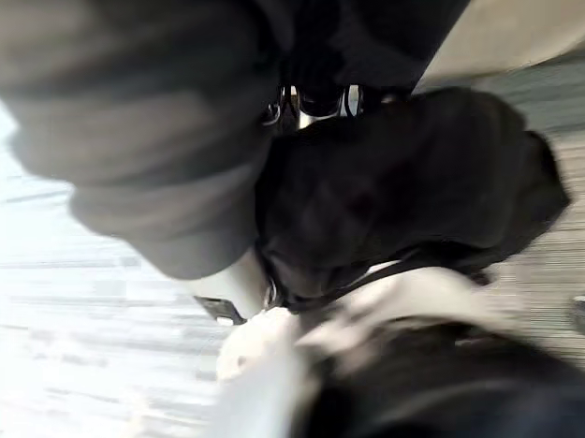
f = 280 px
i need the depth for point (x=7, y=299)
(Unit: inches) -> 36.8 inches
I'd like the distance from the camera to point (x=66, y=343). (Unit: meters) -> 0.867 meters
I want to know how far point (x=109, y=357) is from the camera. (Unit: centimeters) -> 82.6 centimeters
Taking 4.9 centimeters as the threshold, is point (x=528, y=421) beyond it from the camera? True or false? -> true
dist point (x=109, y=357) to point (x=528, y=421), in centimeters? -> 103.7 centimeters
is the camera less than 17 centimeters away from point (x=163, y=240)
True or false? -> true
